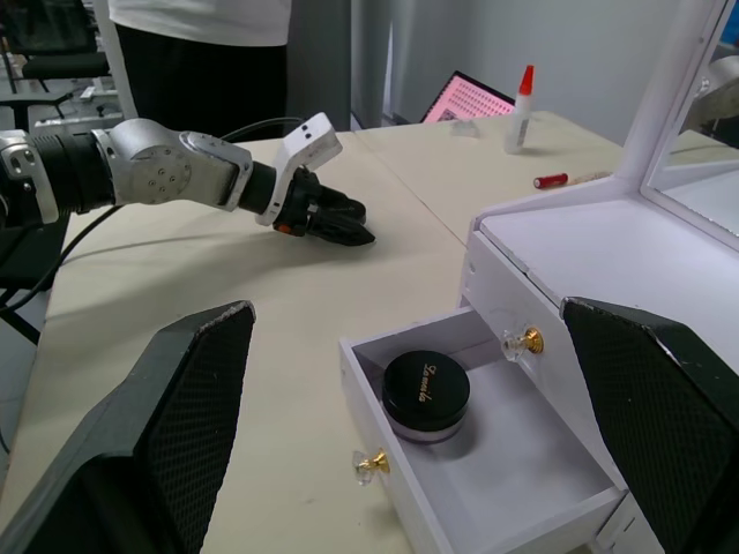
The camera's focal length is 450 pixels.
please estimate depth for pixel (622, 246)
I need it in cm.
26.5 cm

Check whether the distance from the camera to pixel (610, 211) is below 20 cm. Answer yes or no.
No

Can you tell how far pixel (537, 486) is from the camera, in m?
0.268 m

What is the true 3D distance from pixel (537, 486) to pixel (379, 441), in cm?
10.0 cm

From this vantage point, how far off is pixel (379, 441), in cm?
25.5 cm

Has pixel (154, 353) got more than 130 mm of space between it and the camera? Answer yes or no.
No

